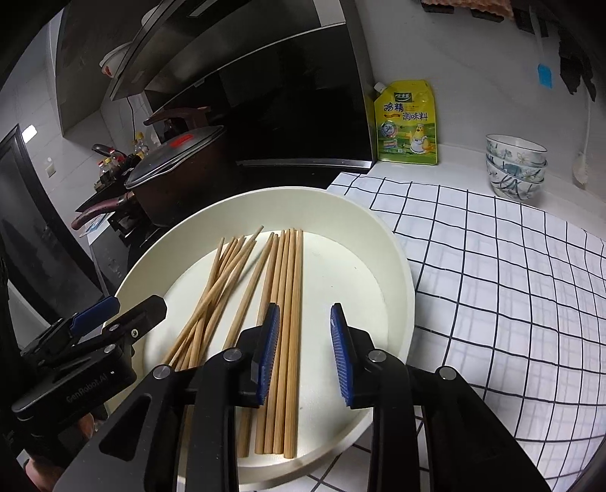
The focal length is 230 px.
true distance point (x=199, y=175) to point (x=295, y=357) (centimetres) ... 26.2
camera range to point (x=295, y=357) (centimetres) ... 17.0
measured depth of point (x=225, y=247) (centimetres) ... 29.2
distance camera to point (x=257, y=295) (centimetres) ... 22.7
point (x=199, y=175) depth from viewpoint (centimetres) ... 28.4
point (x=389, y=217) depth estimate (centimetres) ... 29.6
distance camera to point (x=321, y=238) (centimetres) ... 26.1
